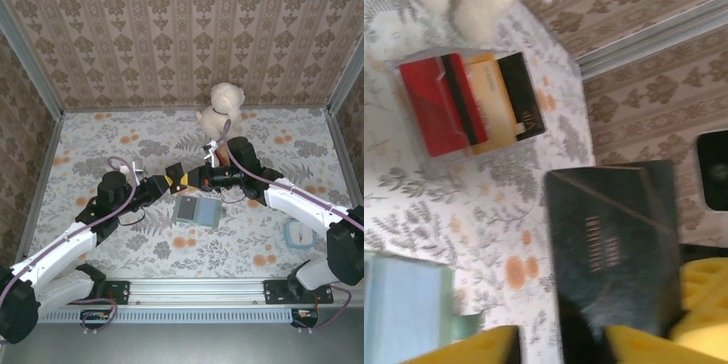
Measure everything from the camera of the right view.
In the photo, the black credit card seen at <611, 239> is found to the right of the gripper.
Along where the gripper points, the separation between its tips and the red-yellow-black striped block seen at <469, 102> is 11 inches.
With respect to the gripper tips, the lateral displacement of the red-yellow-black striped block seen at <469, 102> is 3 inches left.
